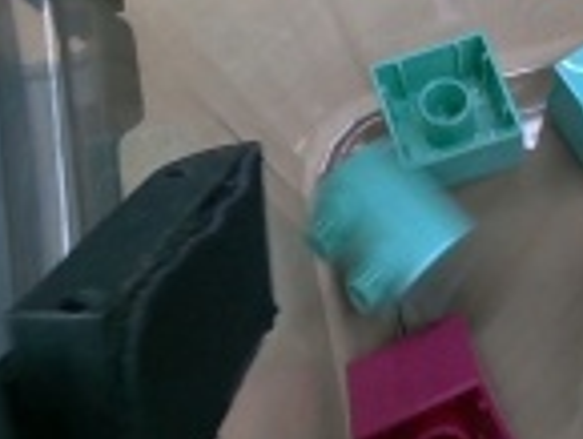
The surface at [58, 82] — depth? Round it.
Somewhere near 0.13 metres.

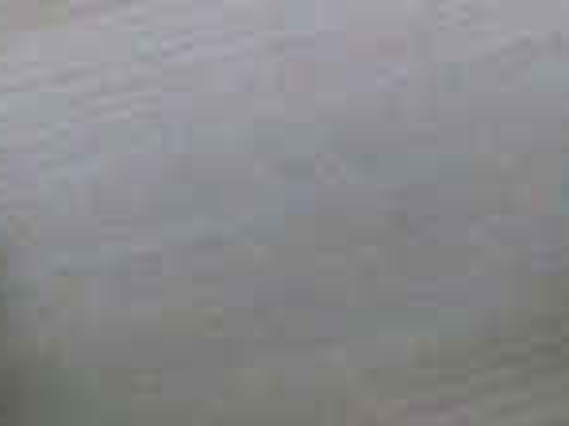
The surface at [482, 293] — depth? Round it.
Somewhere near 0.10 metres.

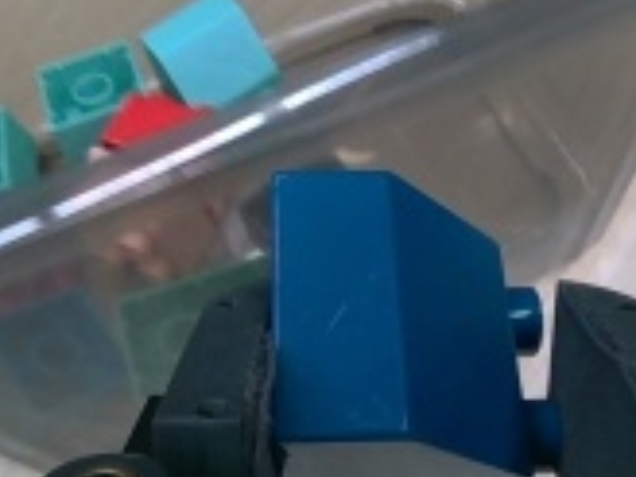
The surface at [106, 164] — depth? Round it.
Somewhere near 0.13 metres.

